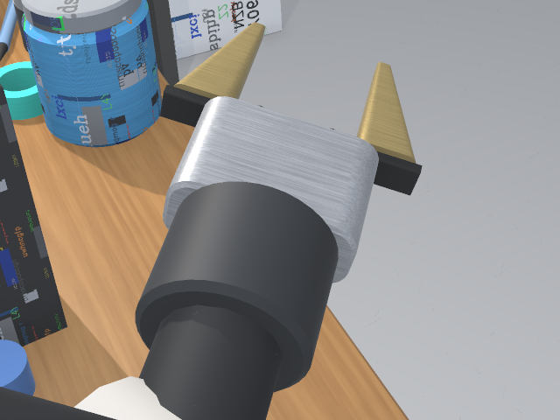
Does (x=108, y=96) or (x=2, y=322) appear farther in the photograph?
(x=108, y=96)

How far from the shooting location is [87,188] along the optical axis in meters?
0.660

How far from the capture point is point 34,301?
0.538 metres

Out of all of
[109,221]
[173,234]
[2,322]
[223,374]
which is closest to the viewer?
[223,374]

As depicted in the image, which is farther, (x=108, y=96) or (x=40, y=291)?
(x=108, y=96)

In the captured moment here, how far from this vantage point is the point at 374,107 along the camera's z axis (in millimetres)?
480

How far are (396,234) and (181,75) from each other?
73.5 centimetres

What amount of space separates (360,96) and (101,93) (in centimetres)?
160.3

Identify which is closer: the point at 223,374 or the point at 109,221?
the point at 223,374

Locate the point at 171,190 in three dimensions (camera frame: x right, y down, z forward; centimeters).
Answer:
(-4.5, -0.8, 41.7)

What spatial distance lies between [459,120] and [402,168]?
1721 millimetres

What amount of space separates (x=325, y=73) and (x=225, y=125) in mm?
1897

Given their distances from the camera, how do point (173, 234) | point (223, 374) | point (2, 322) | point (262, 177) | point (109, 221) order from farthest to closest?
point (109, 221) → point (2, 322) → point (262, 177) → point (173, 234) → point (223, 374)

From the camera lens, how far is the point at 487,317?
169.6 cm

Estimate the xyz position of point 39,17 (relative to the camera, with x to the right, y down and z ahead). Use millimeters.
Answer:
(-152, -122, 634)

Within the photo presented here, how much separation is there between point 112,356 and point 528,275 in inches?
52.52

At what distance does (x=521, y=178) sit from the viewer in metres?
1.976

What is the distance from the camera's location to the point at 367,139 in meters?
0.462

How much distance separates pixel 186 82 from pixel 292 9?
2134 mm

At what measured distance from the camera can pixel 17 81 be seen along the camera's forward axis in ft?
2.463

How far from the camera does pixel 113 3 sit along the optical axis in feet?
2.083

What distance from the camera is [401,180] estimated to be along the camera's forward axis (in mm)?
464

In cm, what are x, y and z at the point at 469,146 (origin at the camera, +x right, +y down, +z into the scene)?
(39.1, -13.1, 206.6)
